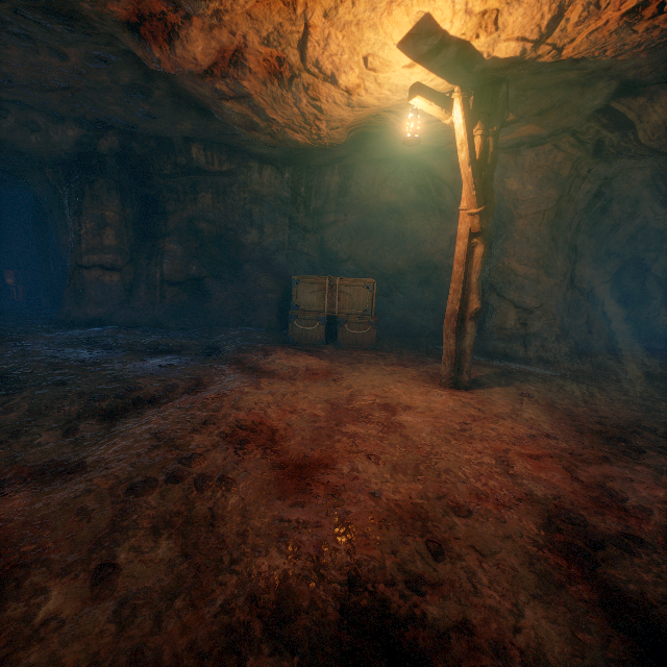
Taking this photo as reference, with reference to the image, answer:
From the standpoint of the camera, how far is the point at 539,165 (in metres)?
7.66

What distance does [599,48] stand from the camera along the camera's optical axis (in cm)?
424

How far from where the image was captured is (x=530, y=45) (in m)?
4.09

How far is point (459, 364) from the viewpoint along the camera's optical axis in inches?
219

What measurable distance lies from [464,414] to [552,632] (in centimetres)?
279

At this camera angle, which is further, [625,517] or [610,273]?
[610,273]

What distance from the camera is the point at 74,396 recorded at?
3.99 metres

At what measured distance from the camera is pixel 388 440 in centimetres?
359

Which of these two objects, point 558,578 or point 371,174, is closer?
point 558,578

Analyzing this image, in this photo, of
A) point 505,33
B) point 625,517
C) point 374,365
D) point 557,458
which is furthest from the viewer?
point 374,365

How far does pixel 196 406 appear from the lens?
12.6 ft

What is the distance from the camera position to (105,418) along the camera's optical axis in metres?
3.76

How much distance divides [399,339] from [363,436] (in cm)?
693

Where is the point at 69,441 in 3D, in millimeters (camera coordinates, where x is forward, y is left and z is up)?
(3207, 2541, -1037)

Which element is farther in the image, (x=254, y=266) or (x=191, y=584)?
(x=254, y=266)

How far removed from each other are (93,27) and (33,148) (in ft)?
17.4

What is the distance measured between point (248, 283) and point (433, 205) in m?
6.48

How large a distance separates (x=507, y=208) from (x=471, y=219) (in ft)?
14.6

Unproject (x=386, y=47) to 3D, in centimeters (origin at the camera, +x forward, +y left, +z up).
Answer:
(434, -69, 373)

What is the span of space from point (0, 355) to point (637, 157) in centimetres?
1308

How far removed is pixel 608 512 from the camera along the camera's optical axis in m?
2.69

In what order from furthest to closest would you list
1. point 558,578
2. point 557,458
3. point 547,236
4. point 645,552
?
point 547,236
point 557,458
point 645,552
point 558,578

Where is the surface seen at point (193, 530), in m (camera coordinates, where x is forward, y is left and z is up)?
(2.15, 0.90, -1.27)
